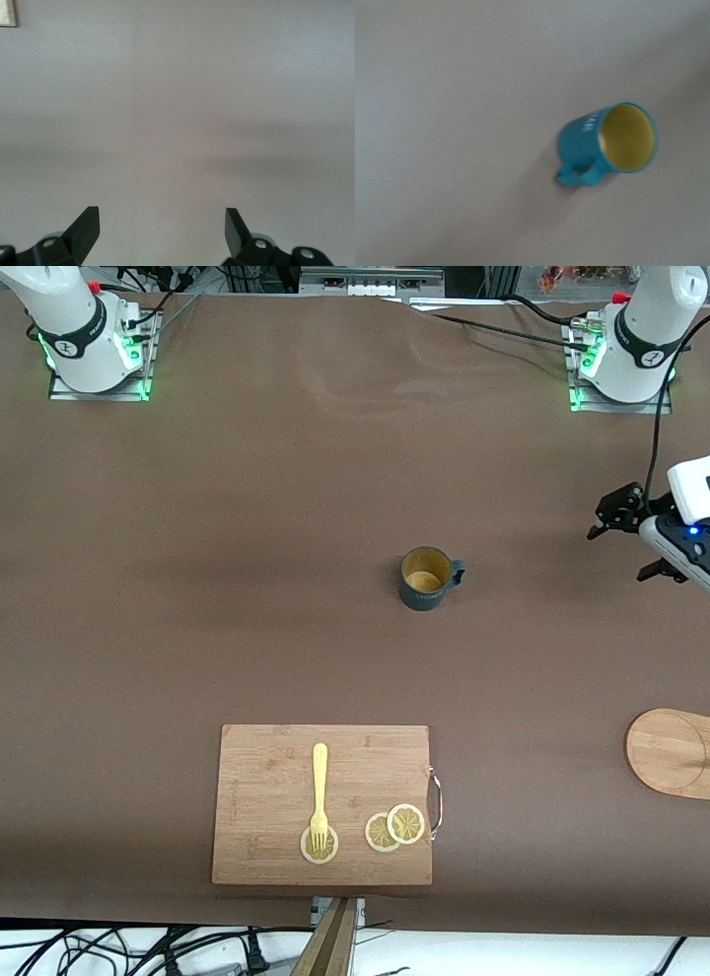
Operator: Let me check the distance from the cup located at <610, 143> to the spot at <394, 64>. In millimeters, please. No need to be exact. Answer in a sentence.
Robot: My estimate is 281 millimetres.
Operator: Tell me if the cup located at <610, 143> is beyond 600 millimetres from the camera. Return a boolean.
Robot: False
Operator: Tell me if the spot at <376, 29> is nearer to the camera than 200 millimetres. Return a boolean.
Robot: False
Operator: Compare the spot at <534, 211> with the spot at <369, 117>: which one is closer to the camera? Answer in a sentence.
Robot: The spot at <369, 117> is closest.
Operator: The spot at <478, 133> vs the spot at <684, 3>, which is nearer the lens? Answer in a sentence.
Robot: The spot at <478, 133> is closer to the camera.
